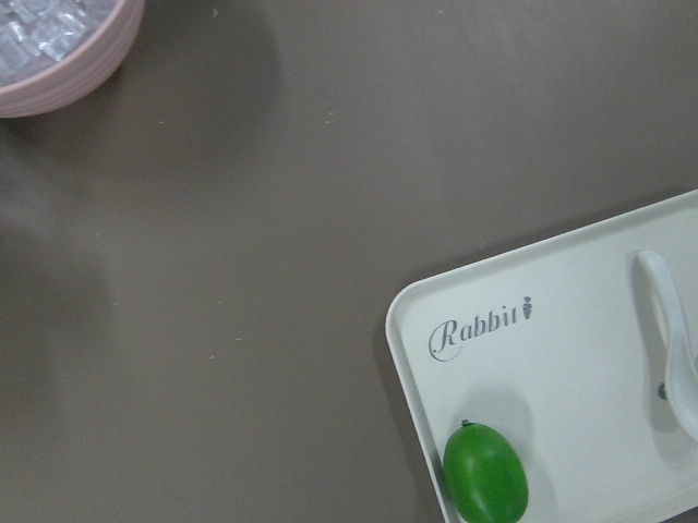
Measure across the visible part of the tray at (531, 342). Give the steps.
Physical span ≈ 21.6 cm
Opposite edges: (393, 356), (665, 356)
Apparent span = 665 - 393 = 272 px
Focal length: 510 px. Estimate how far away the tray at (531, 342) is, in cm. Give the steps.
Distance = focal length × physical span / apparent span = 510 × 21.6 / 272 = 40.5 cm
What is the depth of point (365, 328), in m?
0.38
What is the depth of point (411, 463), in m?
0.37
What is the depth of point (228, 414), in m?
0.36
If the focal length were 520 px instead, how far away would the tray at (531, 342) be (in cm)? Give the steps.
Distance = focal length × physical span / apparent span = 520 × 21.6 / 272 = 41.3 cm
